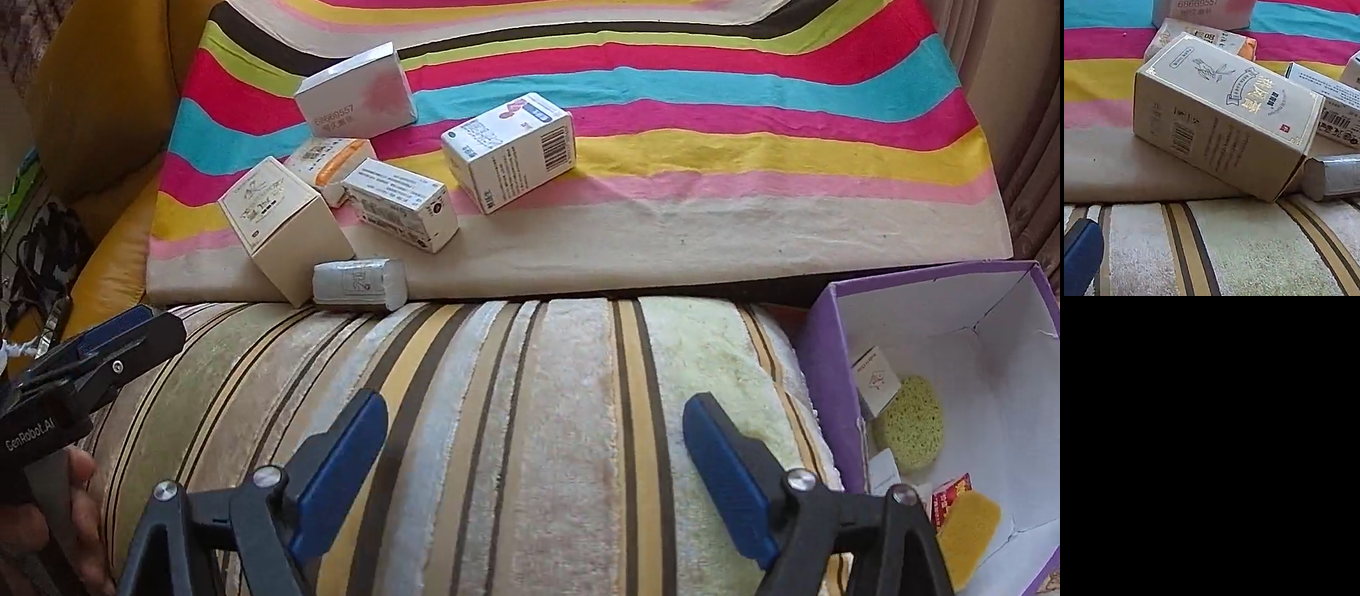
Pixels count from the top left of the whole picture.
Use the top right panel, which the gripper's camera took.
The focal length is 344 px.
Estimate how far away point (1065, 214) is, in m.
0.159
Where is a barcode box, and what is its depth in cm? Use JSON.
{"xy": [1345, 104], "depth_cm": 22.3}
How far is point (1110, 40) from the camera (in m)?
0.257
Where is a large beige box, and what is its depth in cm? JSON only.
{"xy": [1226, 118], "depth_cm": 16.6}
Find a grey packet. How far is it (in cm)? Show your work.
Location: (1342, 176)
Opposite edges: (1340, 155), (1342, 197)
Size in the image = √((1342 − 1340)² + (197 − 155)²) = 42 px
Real size ≈ 2.5 cm
Depth = focal length × real size / size in the image = 344 × 2.5 / 42 = 20.5 cm
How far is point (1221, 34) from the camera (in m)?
0.248
